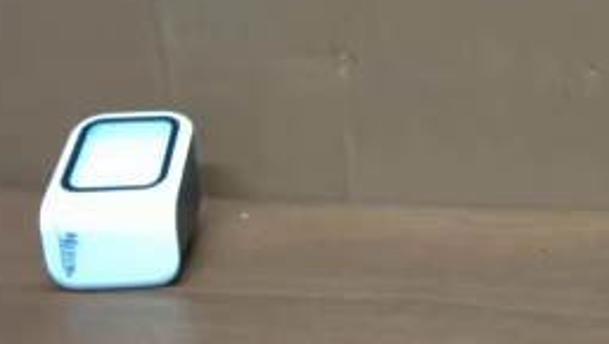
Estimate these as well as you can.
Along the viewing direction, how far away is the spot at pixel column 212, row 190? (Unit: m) 0.694 m
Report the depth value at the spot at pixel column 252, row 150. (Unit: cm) 66.8 cm
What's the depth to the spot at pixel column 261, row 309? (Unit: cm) 50.1 cm
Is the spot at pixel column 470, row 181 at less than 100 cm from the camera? yep
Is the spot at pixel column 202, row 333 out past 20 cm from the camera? yep
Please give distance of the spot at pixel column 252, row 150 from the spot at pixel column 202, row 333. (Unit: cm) 22.1 cm
